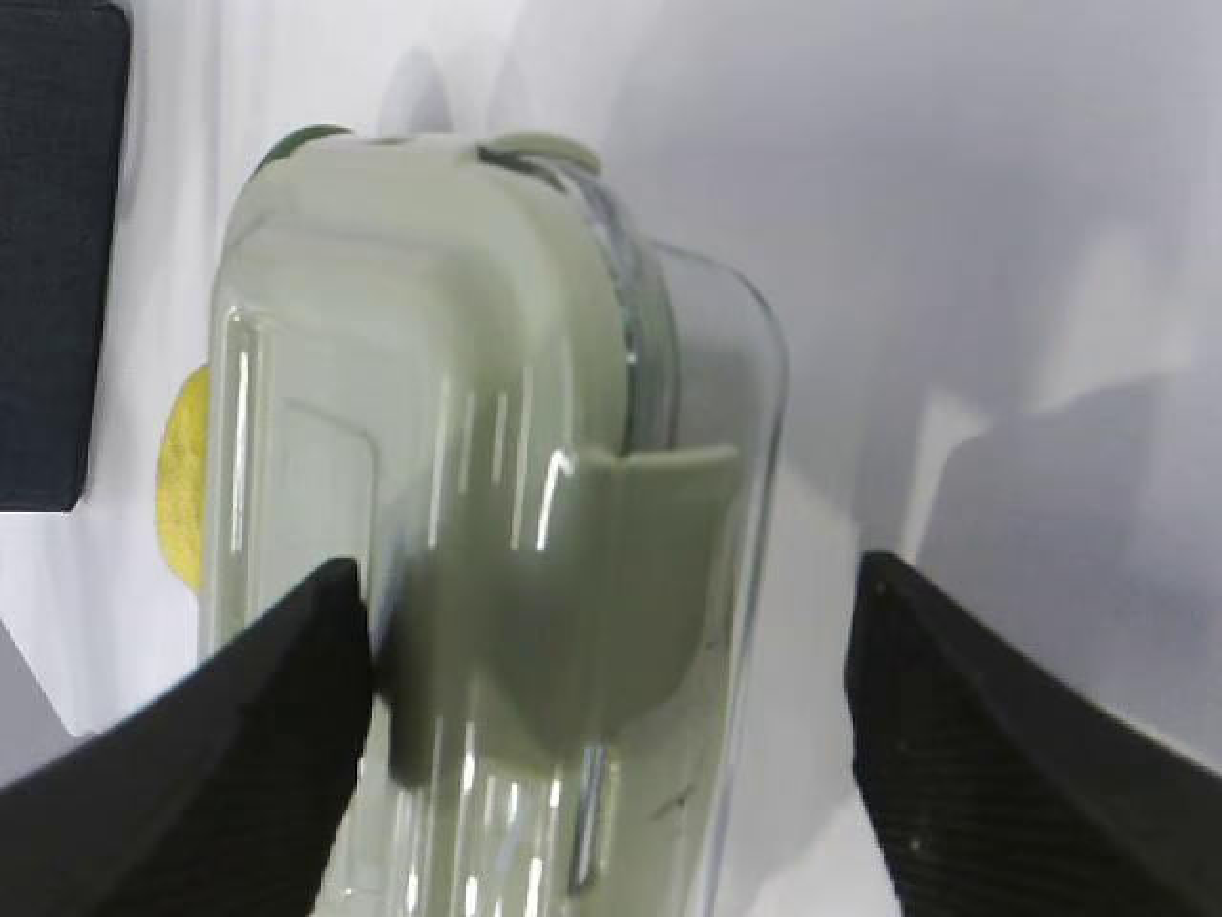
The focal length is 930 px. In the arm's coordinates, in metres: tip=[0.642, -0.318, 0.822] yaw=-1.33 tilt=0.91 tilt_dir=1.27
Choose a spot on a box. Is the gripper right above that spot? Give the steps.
Box: pixel (480, 480)
Where the gripper would land: (605, 620)
Gap right in the picture ≈ 0.006 m (measured in the arm's xy plane; from this camera angle, the point appears left of the landing spot)
Gap up in the picture ≈ 0.019 m
Picture right, in the arm's axes = (cos(yaw), sin(yaw)) = (cos(-1.33), sin(-1.33)) = (0.238, -0.971)
Picture up, in the arm's axes = (-sin(yaw), cos(yaw)) = (0.971, 0.238)
Move = gap right × picture right + gap up × picture up = 0.006 × (0.238, -0.971) + 0.019 × (0.971, 0.238) = (0.020, -0.001) m
Goal = tip + move = (0.642, -0.318) + (0.020, -0.001) = (0.662, -0.319) m
Length of the move = √(0.020² + (-0.001)²) = 0.02002 m
Lined up (within 0.02 m)? 0.02002 ≥ 0.02, so no
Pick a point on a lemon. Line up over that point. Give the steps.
Lemon: pixel (184, 480)
Where the gripper would land: (605, 620)
Gap right in the picture ≈ -0.153 m
Gap up in the picture ≈ 0.012 m
Picture right, in the arm's axes = (cos(yaw), sin(yaw)) = (cos(-1.33), sin(-1.33)) = (0.238, -0.971)
Picture up, in the arm's axes = (-sin(yaw), cos(yaw)) = (0.971, 0.238)
Move = gap right × picture right + gap up × picture up = -0.153 × (0.238, -0.971) + 0.012 × (0.971, 0.238) = (-0.025, 0.151) m
Goal = tip + move = (0.642, -0.318) + (-0.025, 0.151) = (0.617, -0.167) m
Length of the move = √((-0.025)² + 0.151²) = 0.153 m
Lined up already (within 0.02 m)? 0.153 ≥ 0.02, so no
